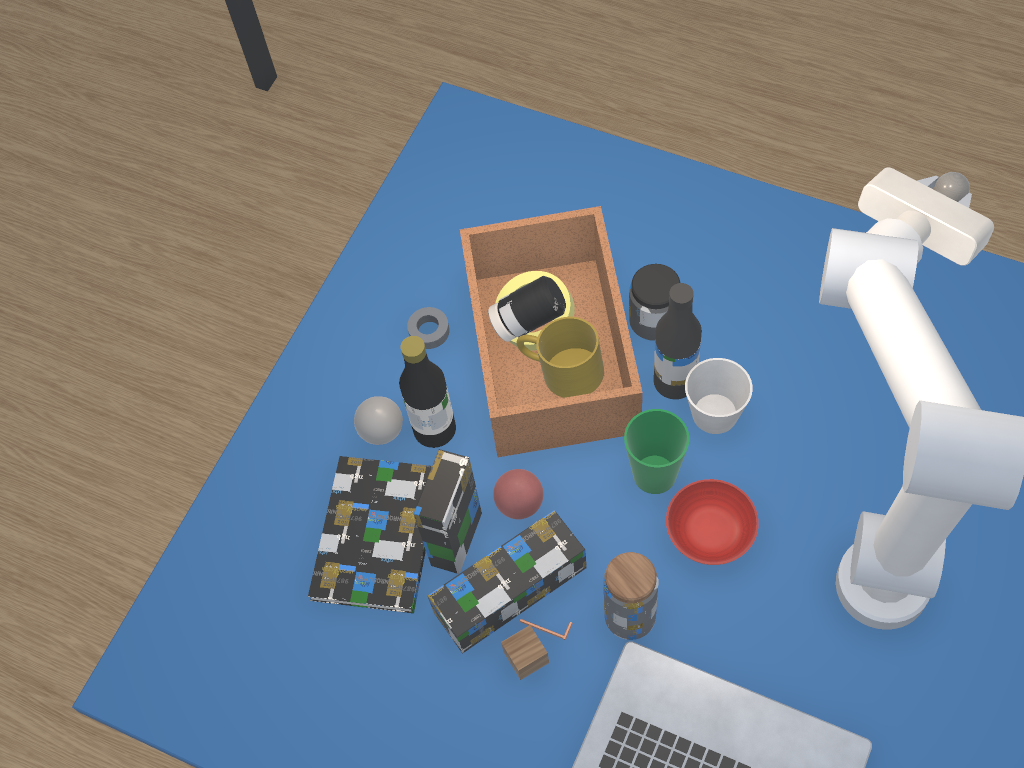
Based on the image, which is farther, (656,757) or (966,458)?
(656,757)

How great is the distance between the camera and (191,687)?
176.6cm

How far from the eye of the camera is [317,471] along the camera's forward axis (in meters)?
1.898

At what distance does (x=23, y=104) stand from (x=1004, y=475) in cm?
250.9

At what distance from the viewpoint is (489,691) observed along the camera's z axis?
5.698ft

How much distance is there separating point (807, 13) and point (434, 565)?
5.939 feet

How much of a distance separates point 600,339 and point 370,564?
0.459 metres

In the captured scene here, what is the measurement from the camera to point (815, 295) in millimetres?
1975

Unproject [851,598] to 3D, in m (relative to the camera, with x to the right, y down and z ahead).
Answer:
(0.425, 0.268, 1.725)

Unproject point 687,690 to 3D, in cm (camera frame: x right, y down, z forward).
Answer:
(21.7, 38.0, 170.8)

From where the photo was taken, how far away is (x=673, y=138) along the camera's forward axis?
293.0 cm

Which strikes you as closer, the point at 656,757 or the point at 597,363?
the point at 656,757

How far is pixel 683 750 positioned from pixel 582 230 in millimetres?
727

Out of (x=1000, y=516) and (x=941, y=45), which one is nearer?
(x=1000, y=516)

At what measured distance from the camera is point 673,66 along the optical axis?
302.2cm

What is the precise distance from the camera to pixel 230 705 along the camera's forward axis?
1751 mm

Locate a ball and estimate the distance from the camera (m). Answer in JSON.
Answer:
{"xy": [953, 186], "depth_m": 1.695}

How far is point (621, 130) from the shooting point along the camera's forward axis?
9.678ft
